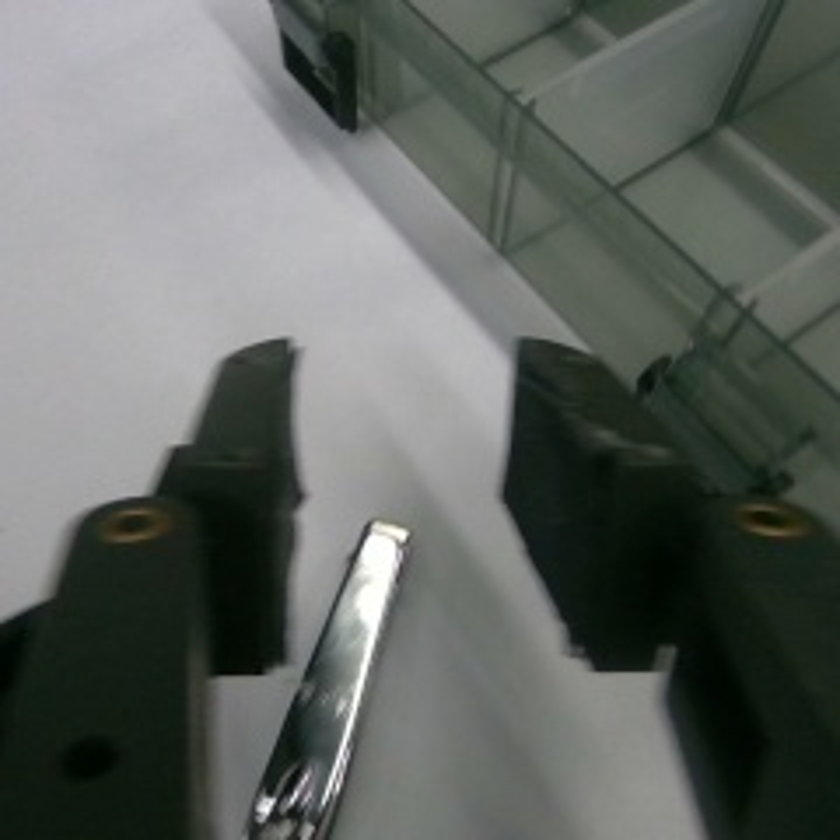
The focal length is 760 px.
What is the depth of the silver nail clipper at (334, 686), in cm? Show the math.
True size: about 1.0 cm
Edge pixels: (306, 677), (366, 697)
Size in the image = sqrt((366 - 306)^2 + (697 - 677)^2) = 63 px
Depth = focal length * true size / size in the image = 760 * 1.0 / 63 = 12.1 cm
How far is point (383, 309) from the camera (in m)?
0.159
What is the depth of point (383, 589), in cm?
13.2
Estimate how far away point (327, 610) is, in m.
0.133
